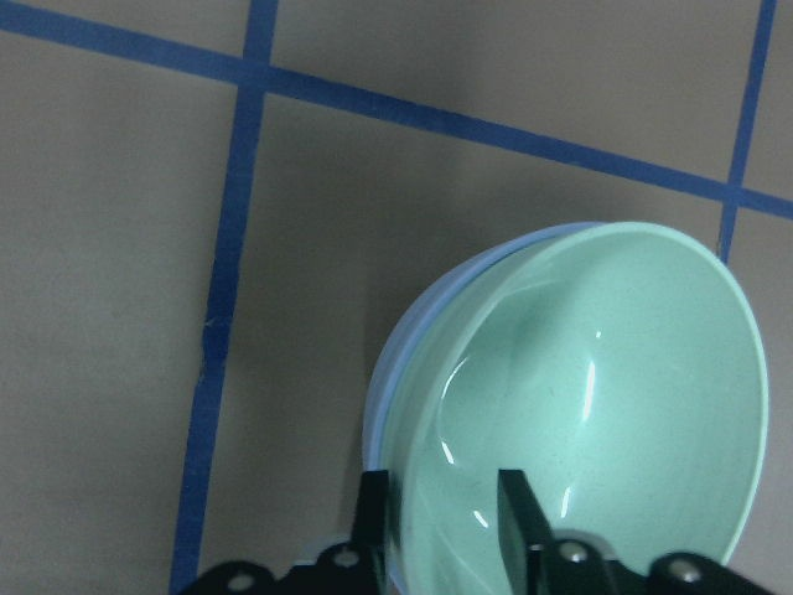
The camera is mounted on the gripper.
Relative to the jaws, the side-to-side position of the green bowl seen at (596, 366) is 7.2 centimeters to the right.
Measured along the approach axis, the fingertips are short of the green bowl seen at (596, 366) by 9.1 centimeters.
